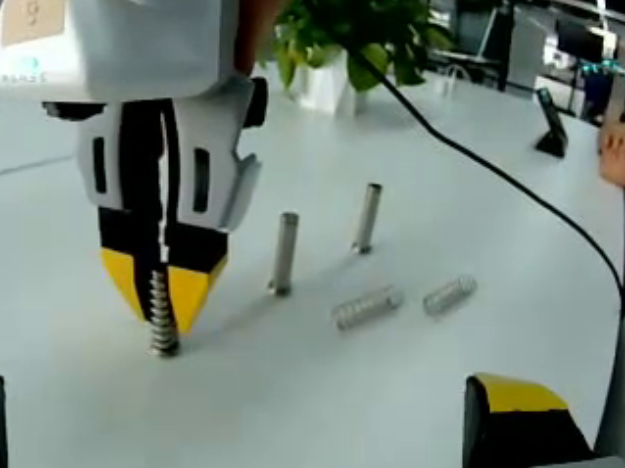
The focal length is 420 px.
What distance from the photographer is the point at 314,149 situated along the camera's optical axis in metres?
0.564

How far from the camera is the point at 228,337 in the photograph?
23.9cm

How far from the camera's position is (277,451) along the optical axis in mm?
178

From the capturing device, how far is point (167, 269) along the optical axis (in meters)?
0.195

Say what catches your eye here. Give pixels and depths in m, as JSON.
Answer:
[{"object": "spring", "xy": [163, 306], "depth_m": 0.199}]

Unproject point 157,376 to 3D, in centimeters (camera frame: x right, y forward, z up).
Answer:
(-8.0, 20.4, -7.9)

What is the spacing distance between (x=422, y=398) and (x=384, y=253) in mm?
152

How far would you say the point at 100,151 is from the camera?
16.4 cm

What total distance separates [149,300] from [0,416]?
12.5 centimetres

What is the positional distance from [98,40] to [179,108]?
0.068 metres

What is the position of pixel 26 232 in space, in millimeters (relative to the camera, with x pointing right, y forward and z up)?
(-241, 293, -2)

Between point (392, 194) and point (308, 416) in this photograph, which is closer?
point (308, 416)

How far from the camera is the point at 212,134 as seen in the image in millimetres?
150

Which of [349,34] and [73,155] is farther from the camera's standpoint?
[349,34]

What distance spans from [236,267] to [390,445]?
17.3 centimetres

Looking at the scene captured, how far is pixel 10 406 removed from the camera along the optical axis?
6.21 inches

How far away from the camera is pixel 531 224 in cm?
44.8

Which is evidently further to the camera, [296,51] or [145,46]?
[296,51]
